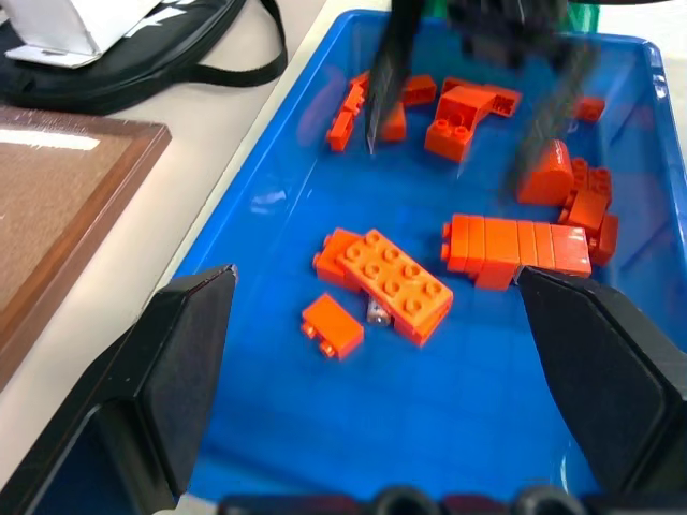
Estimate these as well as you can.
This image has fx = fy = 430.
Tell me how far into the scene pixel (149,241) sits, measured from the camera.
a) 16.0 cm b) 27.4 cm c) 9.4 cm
b)
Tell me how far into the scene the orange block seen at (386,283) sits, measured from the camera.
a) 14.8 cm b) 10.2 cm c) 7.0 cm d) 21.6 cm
d)
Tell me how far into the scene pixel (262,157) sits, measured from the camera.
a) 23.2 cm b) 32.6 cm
a)
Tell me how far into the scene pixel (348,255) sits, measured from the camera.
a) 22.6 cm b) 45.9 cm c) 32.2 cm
a)
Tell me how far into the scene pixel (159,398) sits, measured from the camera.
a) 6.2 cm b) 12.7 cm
a)
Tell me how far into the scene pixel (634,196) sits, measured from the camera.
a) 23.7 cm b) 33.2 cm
a)
